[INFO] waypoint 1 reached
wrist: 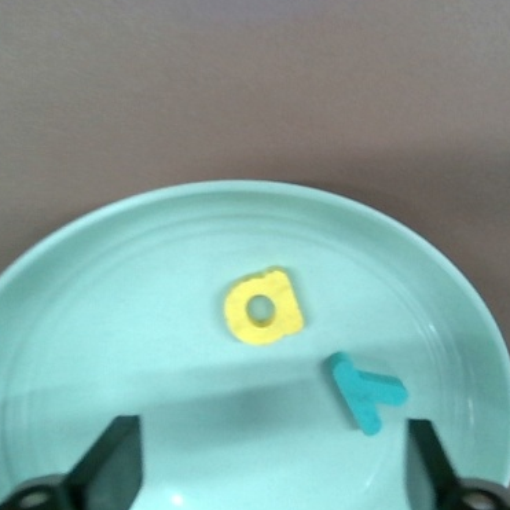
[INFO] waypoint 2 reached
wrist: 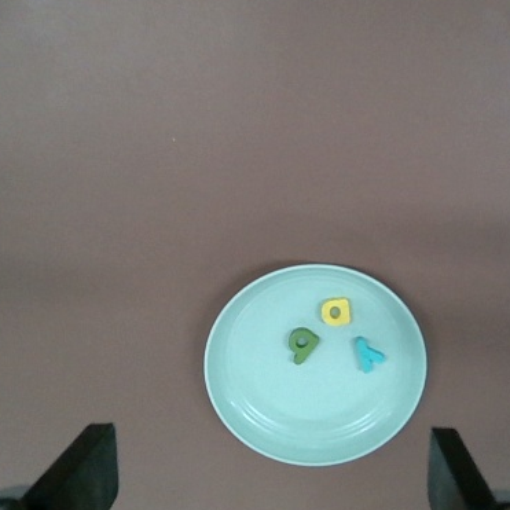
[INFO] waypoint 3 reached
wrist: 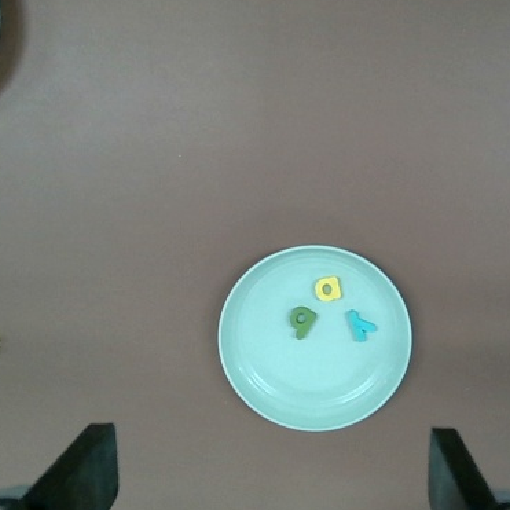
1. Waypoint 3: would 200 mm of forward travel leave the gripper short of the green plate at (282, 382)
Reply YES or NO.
YES.
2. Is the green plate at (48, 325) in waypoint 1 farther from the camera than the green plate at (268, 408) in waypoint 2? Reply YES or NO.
NO.
